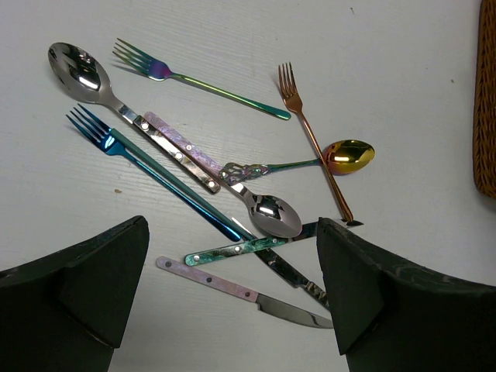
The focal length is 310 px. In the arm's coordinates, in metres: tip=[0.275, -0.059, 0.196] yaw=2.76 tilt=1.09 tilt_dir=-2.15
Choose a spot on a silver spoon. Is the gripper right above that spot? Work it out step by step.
Silver spoon: at (87, 81)
Going straight down, the gripper lands at: (177, 233)
Gap right in the image ≈ -0.095 m
Gap up in the image ≈ 0.143 m
Image right, in the arm's axes = (cos(yaw), sin(yaw)) = (cos(2.76), sin(2.76)) = (-0.928, 0.372)
Image up, in the arm's axes = (-sin(yaw), cos(yaw)) = (-0.372, -0.928)
Move = gap right × image right + gap up × image up = -0.095 × (-0.928, 0.372) + 0.143 × (-0.372, -0.928) = (0.035, -0.168) m
Goal = tip + move = (0.275, -0.059) + (0.035, -0.168) = (0.310, -0.227) m
Distance to move = √(0.035² + (-0.168)²) = 0.172 m
Lined up (within 0.02 m)? 0.172 ≥ 0.02, so no
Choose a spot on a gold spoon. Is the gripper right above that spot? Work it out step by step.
Gold spoon: at (349, 155)
Going straight down, the gripper lands at: (177, 233)
Gap right in the image ≈ 0.200 m
Gap up in the image ≈ 0.096 m
Image right, in the arm's axes = (cos(yaw), sin(yaw)) = (cos(2.76), sin(2.76)) = (-0.928, 0.372)
Image up, in the arm's axes = (-sin(yaw), cos(yaw)) = (-0.372, -0.928)
Move = gap right × image right + gap up × image up = 0.200 × (-0.928, 0.372) + 0.096 × (-0.372, -0.928) = (-0.221, -0.015) m
Goal = tip + move = (0.275, -0.059) + (-0.221, -0.015) = (0.054, -0.074) m
Distance to move = √((-0.221)² + (-0.015)²) = 0.222 m
Lined up (within 0.02 m)? 0.222 ≥ 0.02, so no
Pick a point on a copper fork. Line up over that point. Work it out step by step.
Copper fork: at (290, 94)
Going straight down, the gripper lands at: (177, 233)
Gap right in the image ≈ 0.131 m
Gap up in the image ≈ 0.173 m
Image right, in the arm's axes = (cos(yaw), sin(yaw)) = (cos(2.76), sin(2.76)) = (-0.928, 0.372)
Image up, in the arm's axes = (-sin(yaw), cos(yaw)) = (-0.372, -0.928)
Move = gap right × image right + gap up × image up = 0.131 × (-0.928, 0.372) + 0.173 × (-0.372, -0.928) = (-0.186, -0.112) m
Goal = tip + move = (0.275, -0.059) + (-0.186, -0.112) = (0.089, -0.171) m
Distance to move = √((-0.186)² + (-0.112)²) = 0.217 m
Lined up before the move (within 0.02 m)? 0.217 ≥ 0.02, so no
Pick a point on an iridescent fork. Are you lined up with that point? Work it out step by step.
Iridescent fork: at (152, 67)
Going straight down, the gripper lands at: (177, 233)
Gap right in the image ≈ -0.036 m
Gap up in the image ≈ 0.178 m
Image right, in the arm's axes = (cos(yaw), sin(yaw)) = (cos(2.76), sin(2.76)) = (-0.928, 0.372)
Image up, in the arm's axes = (-sin(yaw), cos(yaw)) = (-0.372, -0.928)
Move = gap right × image right + gap up × image up = -0.036 × (-0.928, 0.372) + 0.178 × (-0.372, -0.928) = (-0.033, -0.179) m
Goal = tip + move = (0.275, -0.059) + (-0.033, -0.179) = (0.242, -0.238) m
Distance to move = √((-0.033)² + (-0.179)²) = 0.182 m
Lined up (within 0.02 m)? 0.182 ≥ 0.02, so no
